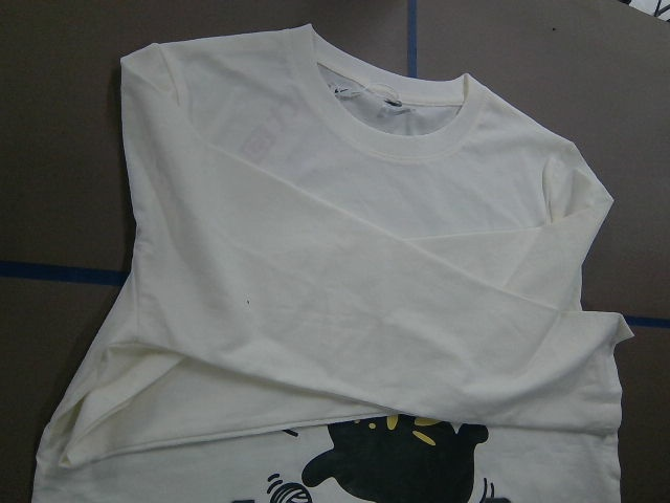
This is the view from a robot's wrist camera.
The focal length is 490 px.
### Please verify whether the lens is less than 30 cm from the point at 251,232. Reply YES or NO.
NO.

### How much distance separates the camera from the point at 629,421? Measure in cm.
48.2

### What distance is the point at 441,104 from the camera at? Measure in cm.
46.2

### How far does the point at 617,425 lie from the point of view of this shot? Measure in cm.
46.8

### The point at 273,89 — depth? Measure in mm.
398

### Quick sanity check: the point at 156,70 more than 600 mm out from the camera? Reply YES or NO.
NO.

